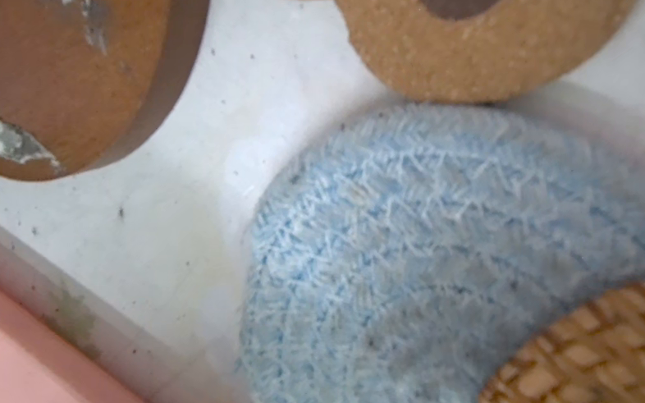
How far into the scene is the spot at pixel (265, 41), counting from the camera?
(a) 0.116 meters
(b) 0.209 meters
a

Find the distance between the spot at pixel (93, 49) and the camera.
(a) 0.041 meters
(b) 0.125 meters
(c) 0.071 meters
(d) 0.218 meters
b

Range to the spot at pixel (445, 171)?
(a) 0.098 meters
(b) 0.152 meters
a

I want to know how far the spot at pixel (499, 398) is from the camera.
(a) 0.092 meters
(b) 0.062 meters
a

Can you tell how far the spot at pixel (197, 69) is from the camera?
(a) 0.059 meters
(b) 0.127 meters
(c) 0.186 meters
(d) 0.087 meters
b

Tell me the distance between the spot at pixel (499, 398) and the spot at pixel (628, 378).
0.021 meters.

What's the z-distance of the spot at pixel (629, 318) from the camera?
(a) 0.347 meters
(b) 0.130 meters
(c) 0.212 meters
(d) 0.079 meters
d

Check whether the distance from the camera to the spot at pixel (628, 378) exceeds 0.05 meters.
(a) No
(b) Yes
b

